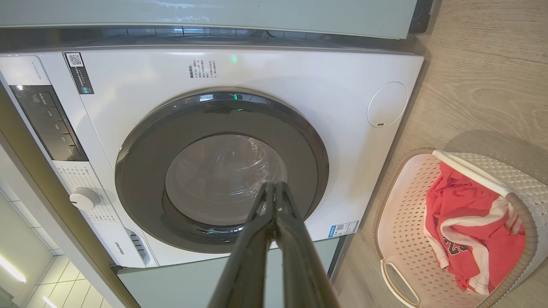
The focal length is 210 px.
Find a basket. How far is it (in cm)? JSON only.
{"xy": [404, 245], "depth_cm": 48.0}
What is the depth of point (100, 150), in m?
0.432
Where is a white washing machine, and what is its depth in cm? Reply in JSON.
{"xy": [170, 124], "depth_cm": 39.9}
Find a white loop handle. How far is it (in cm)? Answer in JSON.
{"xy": [385, 263], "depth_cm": 45.9}
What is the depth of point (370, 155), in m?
0.585
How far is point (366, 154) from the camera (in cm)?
57.8
